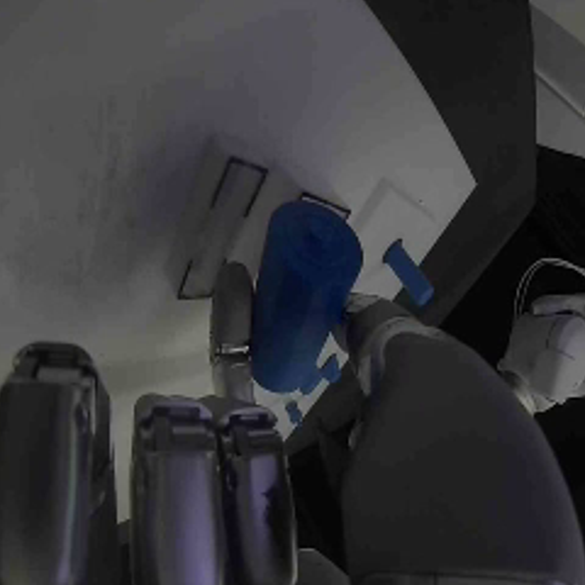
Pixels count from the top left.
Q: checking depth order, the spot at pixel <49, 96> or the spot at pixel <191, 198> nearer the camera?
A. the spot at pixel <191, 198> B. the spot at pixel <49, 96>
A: B
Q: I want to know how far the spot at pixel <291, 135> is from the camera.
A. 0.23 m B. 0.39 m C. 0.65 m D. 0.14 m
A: D
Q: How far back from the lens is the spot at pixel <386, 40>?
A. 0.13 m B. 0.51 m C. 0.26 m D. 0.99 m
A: A
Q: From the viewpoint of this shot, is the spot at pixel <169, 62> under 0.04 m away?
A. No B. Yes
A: A
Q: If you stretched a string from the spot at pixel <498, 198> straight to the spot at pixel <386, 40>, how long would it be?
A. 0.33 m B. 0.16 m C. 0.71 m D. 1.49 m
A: A
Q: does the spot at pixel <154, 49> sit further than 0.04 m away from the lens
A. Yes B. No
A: A
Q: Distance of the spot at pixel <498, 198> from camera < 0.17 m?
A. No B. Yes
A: A
